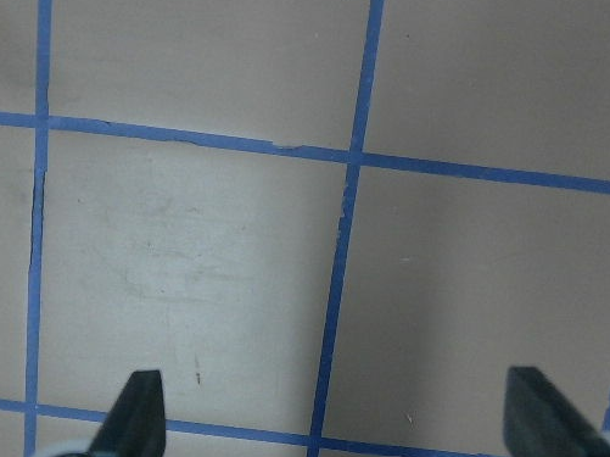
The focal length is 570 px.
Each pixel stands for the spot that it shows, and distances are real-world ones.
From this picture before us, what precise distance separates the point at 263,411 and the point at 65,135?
0.883 feet

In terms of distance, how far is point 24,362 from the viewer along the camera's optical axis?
46.0cm

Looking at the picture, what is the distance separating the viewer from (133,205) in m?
0.439

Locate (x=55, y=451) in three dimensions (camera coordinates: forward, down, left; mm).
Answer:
(467, 187, 209)

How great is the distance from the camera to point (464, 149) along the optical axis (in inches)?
17.07

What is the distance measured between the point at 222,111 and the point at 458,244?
0.208 m

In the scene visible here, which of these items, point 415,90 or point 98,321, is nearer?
point 415,90

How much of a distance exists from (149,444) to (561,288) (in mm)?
402

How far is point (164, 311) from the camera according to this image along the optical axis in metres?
0.454

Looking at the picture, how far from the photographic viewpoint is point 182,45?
0.420 metres

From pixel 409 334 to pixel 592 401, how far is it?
162 mm

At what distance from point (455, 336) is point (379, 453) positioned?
0.391 ft

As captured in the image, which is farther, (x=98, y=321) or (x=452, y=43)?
(x=98, y=321)

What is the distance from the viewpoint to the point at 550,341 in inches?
18.08

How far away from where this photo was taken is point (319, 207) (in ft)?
1.445

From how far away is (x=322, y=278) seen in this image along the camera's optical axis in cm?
45.0

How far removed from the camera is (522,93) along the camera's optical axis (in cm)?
42.7

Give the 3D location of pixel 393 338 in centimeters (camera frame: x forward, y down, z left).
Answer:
(45.8, 8.8, -7.1)

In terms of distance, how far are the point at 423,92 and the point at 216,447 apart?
0.332 m

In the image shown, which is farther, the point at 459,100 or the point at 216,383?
the point at 216,383

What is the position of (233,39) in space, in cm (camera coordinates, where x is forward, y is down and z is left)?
(41.9, -13.8, 5.3)
